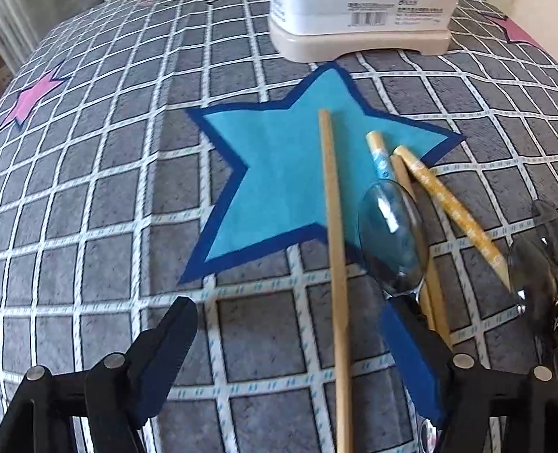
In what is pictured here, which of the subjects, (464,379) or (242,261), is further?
(242,261)

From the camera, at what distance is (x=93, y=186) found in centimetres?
16.0

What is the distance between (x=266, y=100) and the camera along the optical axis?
177 mm

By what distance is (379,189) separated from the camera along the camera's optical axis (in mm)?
136

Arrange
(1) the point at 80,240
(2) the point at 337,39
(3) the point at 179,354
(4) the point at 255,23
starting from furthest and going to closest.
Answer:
1. (4) the point at 255,23
2. (2) the point at 337,39
3. (1) the point at 80,240
4. (3) the point at 179,354

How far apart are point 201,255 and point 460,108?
0.191 meters

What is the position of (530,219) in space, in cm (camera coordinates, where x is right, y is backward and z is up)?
(14.7, -12.9, 0.4)

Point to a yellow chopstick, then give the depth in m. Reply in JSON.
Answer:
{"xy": [454, 211], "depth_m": 0.131}

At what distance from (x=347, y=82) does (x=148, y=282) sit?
171 millimetres

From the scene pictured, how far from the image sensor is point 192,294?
0.419 feet

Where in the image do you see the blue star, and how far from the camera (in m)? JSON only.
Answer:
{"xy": [276, 177], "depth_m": 0.151}

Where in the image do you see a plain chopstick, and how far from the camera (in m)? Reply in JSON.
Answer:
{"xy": [336, 279], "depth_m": 0.123}

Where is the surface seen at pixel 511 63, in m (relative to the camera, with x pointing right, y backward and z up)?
(0.233, -0.197, 0.164)

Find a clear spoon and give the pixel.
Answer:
[394, 247]

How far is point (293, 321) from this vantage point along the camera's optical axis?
12.0cm

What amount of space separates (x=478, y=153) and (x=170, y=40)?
10.89 inches

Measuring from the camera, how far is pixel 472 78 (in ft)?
0.598

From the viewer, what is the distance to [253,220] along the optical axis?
0.464 ft

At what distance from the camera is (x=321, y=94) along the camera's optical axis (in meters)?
0.177

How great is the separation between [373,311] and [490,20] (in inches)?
15.92

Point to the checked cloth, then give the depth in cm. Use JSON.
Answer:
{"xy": [58, 206], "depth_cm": 15.6}

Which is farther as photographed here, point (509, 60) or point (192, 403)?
point (509, 60)
